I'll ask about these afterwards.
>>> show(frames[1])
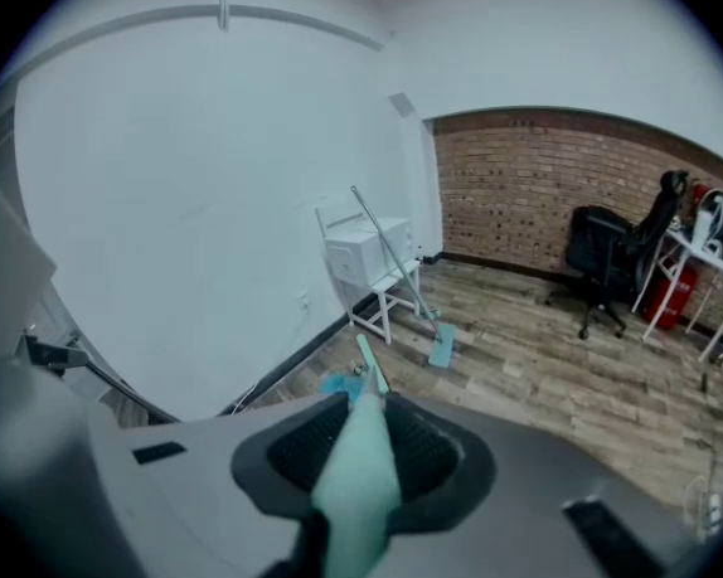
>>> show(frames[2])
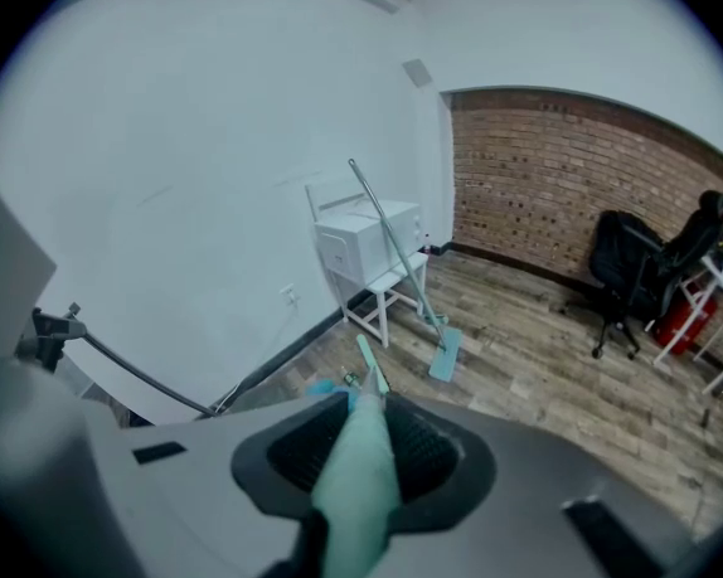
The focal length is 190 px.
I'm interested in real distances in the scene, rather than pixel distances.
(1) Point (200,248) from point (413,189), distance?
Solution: About 1.45 m apart.
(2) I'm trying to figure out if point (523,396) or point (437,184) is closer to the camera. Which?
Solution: Point (523,396) is closer to the camera.
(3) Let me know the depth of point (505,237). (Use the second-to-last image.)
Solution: 1.48 m, roughly.
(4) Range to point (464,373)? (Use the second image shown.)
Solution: Approximately 0.84 m.
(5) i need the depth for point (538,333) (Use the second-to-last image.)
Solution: Its depth is about 0.95 m.
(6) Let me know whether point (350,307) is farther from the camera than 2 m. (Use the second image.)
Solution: no
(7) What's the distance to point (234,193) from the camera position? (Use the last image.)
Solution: 0.64 m, roughly.
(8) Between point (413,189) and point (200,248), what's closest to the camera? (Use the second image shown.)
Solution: It looks like point (200,248) is nearer.
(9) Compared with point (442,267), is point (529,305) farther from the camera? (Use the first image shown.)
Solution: no
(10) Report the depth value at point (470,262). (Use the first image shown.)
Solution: Depth: 1.85 m.
